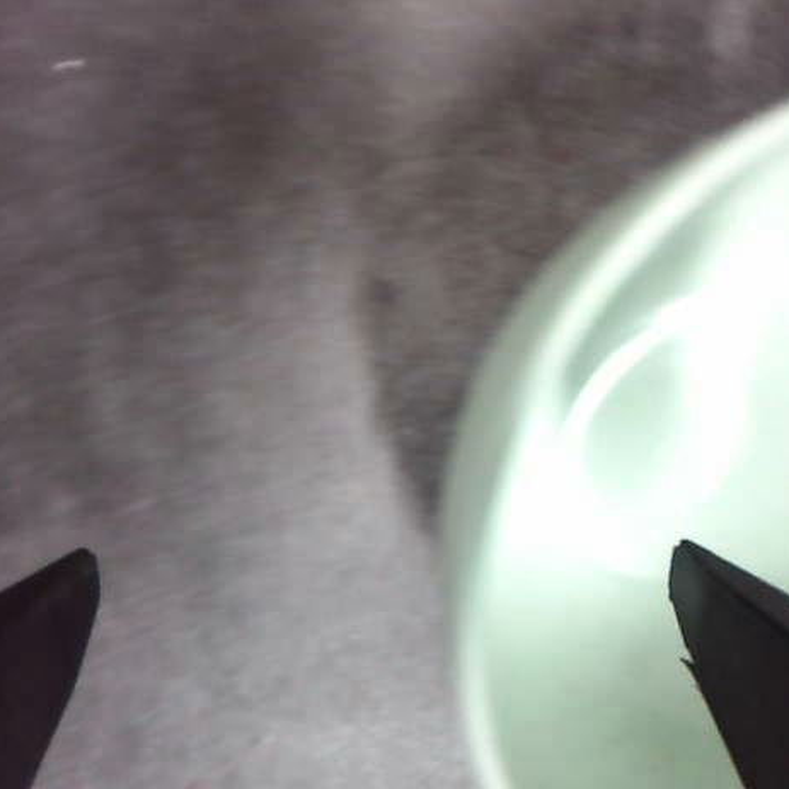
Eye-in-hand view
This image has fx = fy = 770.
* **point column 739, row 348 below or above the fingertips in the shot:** Above
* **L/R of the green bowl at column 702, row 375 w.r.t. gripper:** Right
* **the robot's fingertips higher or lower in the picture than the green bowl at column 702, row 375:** Lower
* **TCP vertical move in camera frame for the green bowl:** Up
